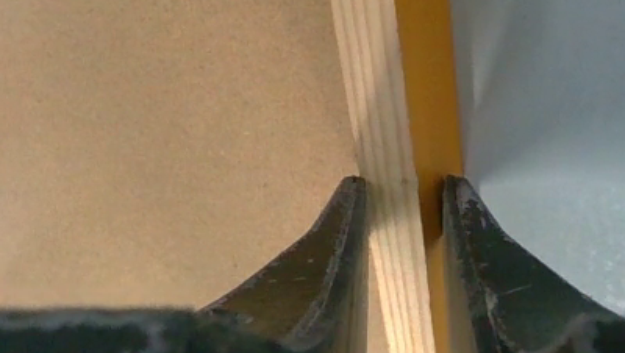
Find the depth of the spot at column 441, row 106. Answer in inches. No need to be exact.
Approx. 5 in.
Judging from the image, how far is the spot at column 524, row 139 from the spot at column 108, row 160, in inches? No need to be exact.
Approx. 6 in.
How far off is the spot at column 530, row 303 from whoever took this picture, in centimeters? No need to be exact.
Approx. 8 cm.
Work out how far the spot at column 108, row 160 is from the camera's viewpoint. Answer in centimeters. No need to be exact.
Approx. 24 cm.
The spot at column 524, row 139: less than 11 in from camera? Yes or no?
Yes.
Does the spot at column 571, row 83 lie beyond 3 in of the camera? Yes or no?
Yes.
